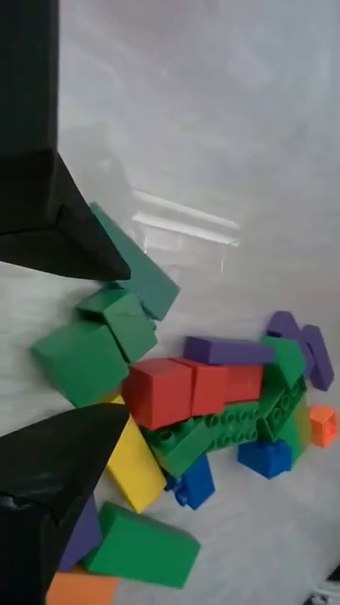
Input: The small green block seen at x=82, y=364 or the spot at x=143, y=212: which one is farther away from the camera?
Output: The spot at x=143, y=212 is the farther one.
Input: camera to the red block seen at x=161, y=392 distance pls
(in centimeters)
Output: The red block seen at x=161, y=392 sits about 16.7 centimeters away.
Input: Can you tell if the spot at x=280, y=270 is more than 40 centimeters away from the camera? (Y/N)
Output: N
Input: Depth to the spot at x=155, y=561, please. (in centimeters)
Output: About 19.3 centimeters.
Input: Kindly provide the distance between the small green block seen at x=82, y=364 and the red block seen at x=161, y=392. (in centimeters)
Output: I get 5.1 centimeters.
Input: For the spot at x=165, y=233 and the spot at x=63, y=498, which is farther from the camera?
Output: The spot at x=165, y=233 is further.
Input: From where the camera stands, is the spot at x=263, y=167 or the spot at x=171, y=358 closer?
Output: The spot at x=171, y=358 is closer.
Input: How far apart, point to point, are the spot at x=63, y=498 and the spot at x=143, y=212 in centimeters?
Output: roughly 15.6 centimeters
